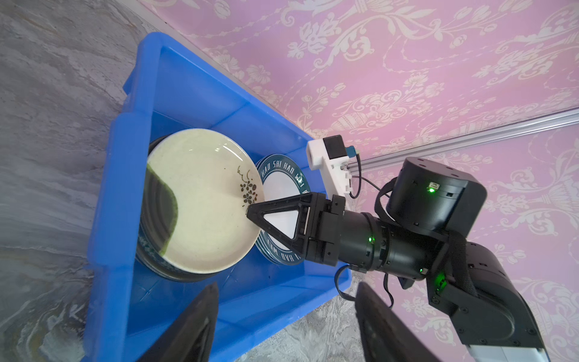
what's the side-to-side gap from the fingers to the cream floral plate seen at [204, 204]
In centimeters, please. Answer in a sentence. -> For the fingers to line up with the cream floral plate seen at [204, 204], the hand should shift 9.4 centimetres to the left.
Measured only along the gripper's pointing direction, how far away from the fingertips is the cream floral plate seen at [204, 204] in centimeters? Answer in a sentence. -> Only counting the approach direction, the cream floral plate seen at [204, 204] is forward of the fingertip plane by 13.6 centimetres.
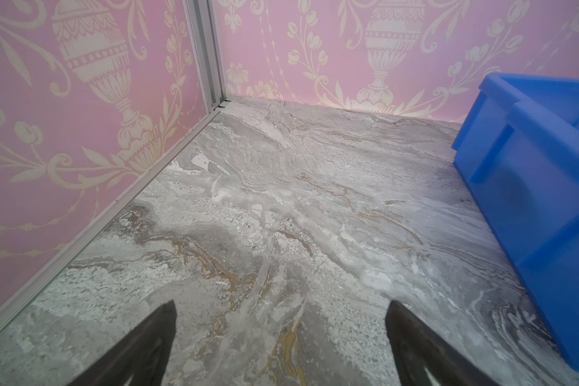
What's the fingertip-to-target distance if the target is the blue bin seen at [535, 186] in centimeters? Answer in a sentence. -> The blue bin seen at [535, 186] is located 21.1 centimetres from the end effector's fingertips.
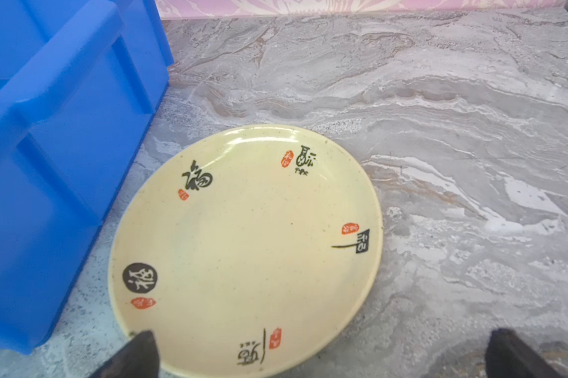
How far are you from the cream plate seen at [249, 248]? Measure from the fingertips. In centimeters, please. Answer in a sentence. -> The cream plate seen at [249, 248] sits 11.6 centimetres from the gripper's fingertips.
